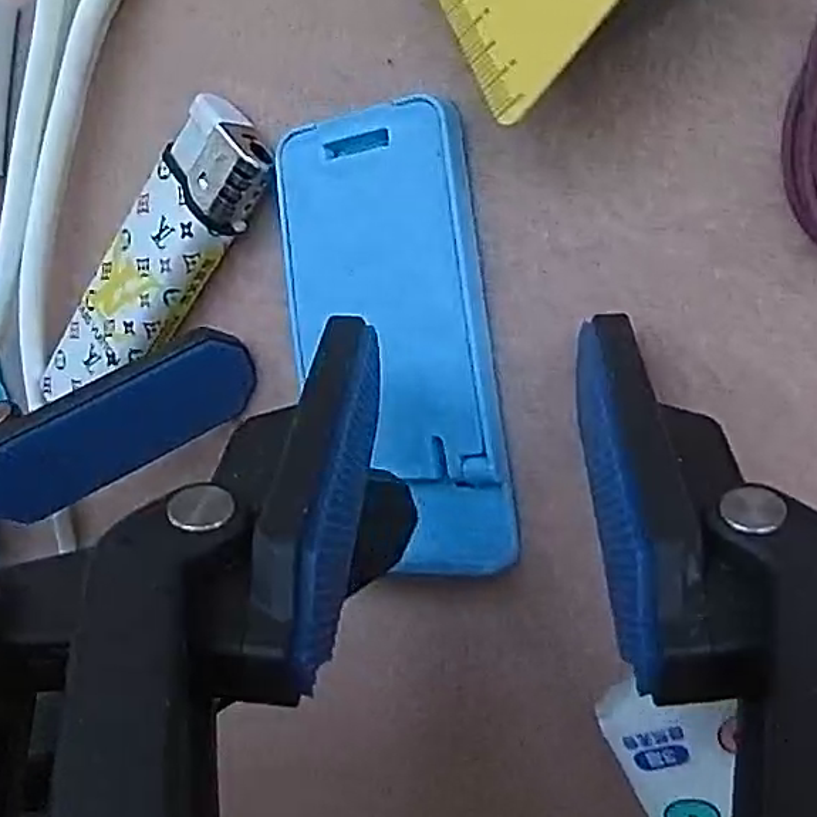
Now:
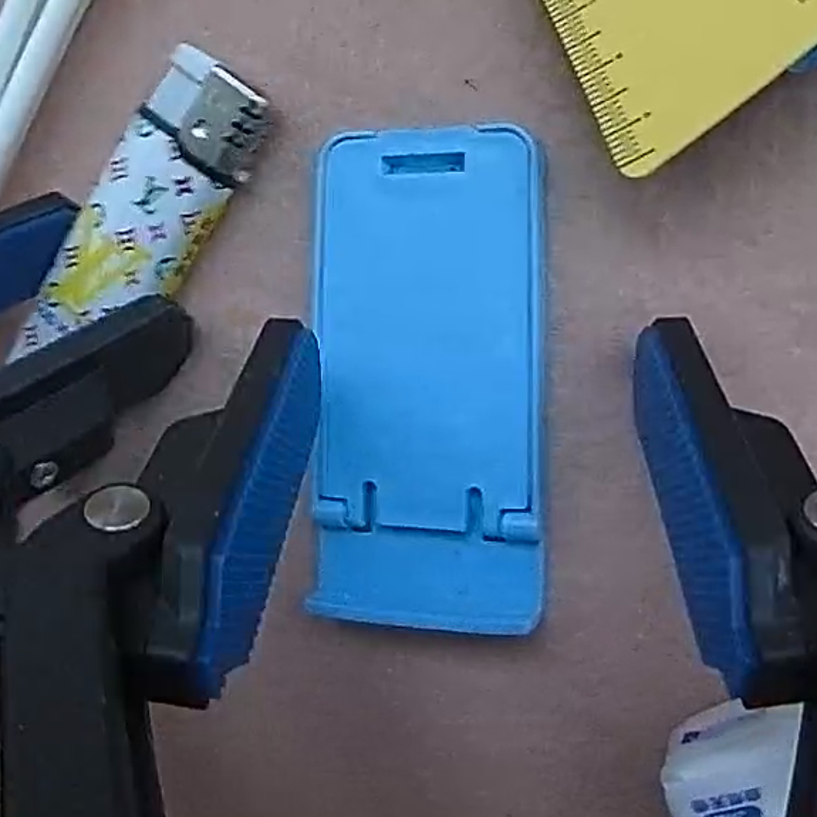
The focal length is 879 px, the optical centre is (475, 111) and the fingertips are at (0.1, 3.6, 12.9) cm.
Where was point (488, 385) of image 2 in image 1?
[437, 341]
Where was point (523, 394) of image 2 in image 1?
[468, 347]
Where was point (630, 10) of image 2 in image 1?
out of view
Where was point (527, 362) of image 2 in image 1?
[468, 317]
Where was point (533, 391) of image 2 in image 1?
[478, 344]
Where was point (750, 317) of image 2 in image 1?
[666, 244]
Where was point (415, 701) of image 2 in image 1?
[401, 641]
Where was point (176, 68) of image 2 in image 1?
[191, 123]
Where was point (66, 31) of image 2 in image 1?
[80, 91]
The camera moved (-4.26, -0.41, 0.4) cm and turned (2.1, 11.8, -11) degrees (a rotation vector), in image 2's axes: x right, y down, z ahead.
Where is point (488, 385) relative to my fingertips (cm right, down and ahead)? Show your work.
In image 1: (437, 341)
Lens distortion: small
Corrected for the turn = (437, 341) rotated by (-2.1, -11.8, 11) degrees = (202, 355)
Disparity in x = 202 - 488 = -286 px
Pixels from centre = 202 - 475 = -273 px
Depth = (focal length * move right - pixels from centre * move ahead) / disparity = (879 * (-4.26) - (-273) * 0.4) / (-286) = (-3744.54 - (-109.2)) / (-286) = -3635.34 / (-286) = 12.7 cm
Right of the camera = (x - centre x) * depth / focal length = (488 - 475) * 12.7 / 879 = 0.2 cm
Down from the camera = (y - centre y) * depth / focal length = (385 - 111) * 12.7 / 879 = 4.0 cm
From the fingertips = (right, down, depth) - fingertips = (0.2, 4.0, 12.7) - (0.1, 3.6, 12.9) = (0.1, 0.4, -0.2) cm
Would the fingertips close on that exact spot? yes
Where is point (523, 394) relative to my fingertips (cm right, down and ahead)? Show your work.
In image 1: (468, 347)
Lens distortion: small
Corrected for the turn = (468, 347) rotated by (-2.1, -11.8, 11) degrees = (234, 365)
Disparity in x = 234 - 523 = -289 px
Pixels from centre = 234 - 475 = -241 px
Depth = (focal length * move right - pixels from centre * move ahead) / disparity = (879 * (-4.26) - (-241) * 0.4) / (-289) = (-3744.54 - (-96.4)) / (-289) = -3648.14 / (-289) = 12.6 cm
Right of the camera = (x - centre x) * depth / focal length = (523 - 475) * 12.6 / 879 = 0.7 cm
Down from the camera = (y - centre y) * depth / focal length = (394 - 111) * 12.6 / 879 = 4.1 cm
From the fingertips = (right, down, depth) - fingertips = (0.7, 4.1, 12.6) - (0.1, 3.6, 12.9) = (0.6, 0.5, -0.3) cm
Would the fingertips close on that exact spot? yes
